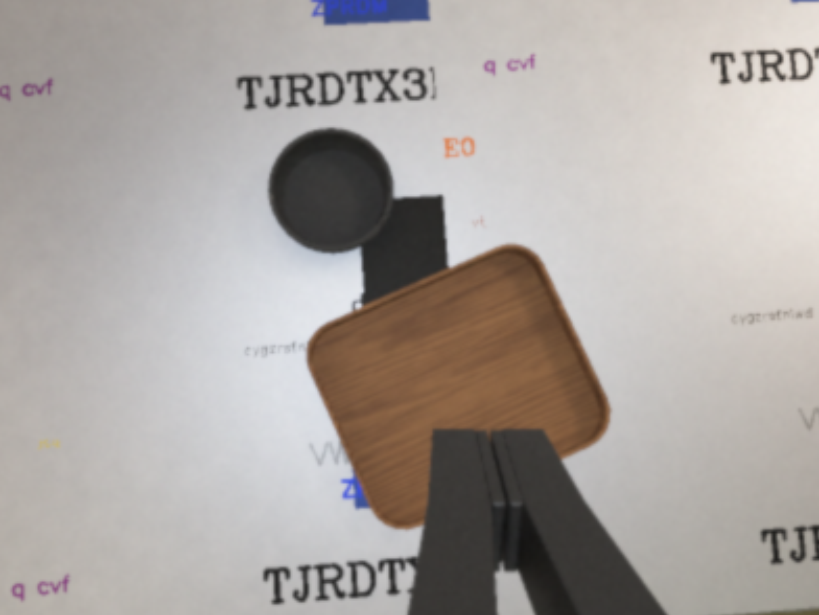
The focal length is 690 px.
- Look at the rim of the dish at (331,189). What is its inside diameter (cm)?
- Roughly 6.2 centimetres.
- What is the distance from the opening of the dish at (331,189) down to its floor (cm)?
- Roughly 1.6 centimetres.
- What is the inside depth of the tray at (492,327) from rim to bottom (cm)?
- Roughly 1.2 centimetres.
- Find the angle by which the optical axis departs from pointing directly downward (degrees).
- Roughly 9°.
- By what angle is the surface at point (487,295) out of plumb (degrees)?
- Roughly 90°.
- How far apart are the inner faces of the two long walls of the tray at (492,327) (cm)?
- Roughly 11.2 centimetres.
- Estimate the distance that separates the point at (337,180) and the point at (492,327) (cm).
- Roughly 11.8 centimetres.
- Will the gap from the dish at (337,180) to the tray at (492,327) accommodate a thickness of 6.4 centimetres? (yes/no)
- No.
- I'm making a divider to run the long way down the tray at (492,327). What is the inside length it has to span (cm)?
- Roughly 13.3 centimetres.
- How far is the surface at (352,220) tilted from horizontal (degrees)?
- Roughly 0°.
